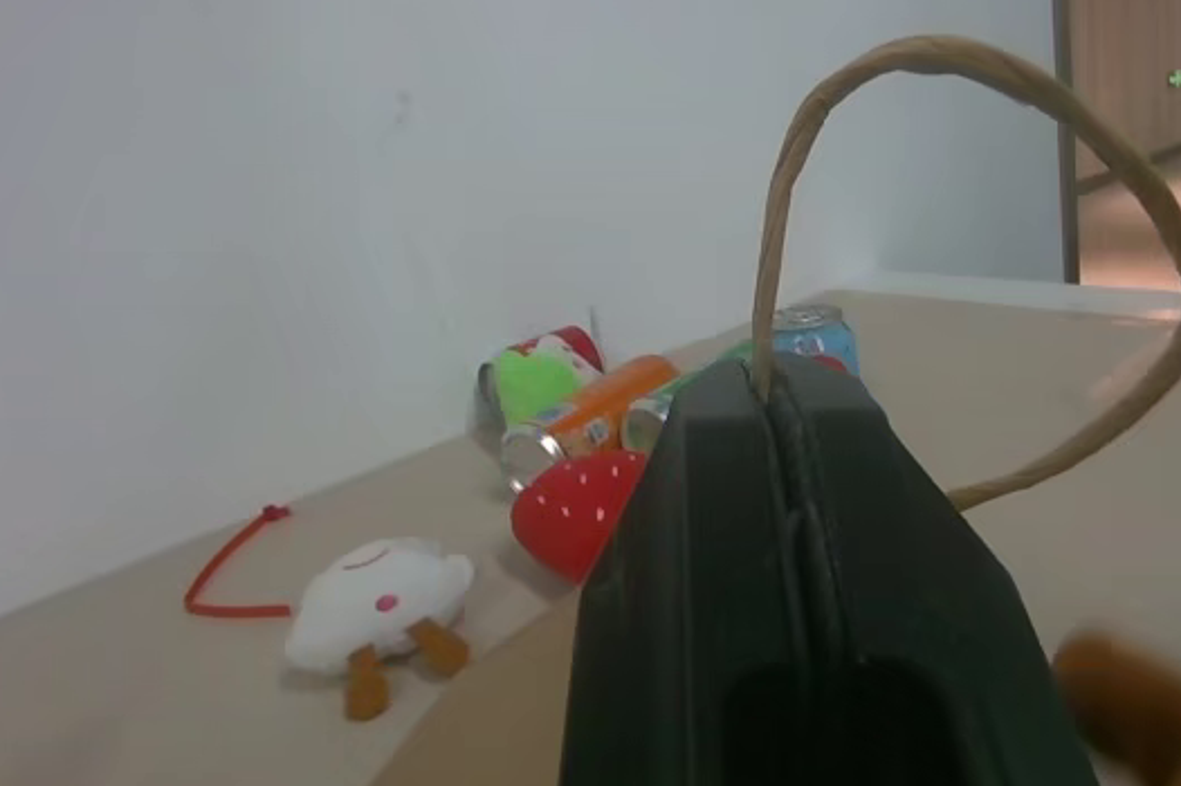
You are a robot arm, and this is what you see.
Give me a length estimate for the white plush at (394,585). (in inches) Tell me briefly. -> The overall length of the white plush at (394,585) works out to 3.4 inches.
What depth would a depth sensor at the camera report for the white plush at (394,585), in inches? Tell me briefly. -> The white plush at (394,585) is at a depth of 16.6 inches.
